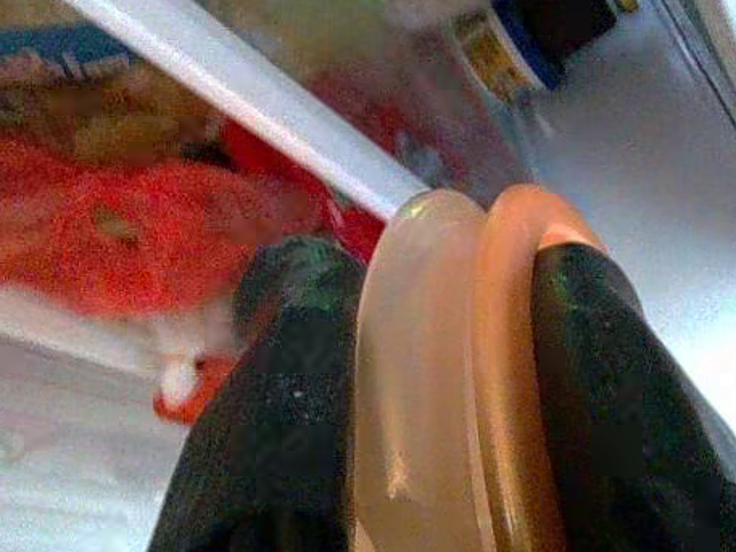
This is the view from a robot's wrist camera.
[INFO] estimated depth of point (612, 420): 6 centimeters
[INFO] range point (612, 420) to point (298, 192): 34 centimeters
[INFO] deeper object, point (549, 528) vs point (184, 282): point (184, 282)
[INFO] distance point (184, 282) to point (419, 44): 24 centimeters
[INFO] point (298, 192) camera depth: 39 centimeters
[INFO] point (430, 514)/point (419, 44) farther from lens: point (419, 44)
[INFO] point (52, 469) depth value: 60 centimeters
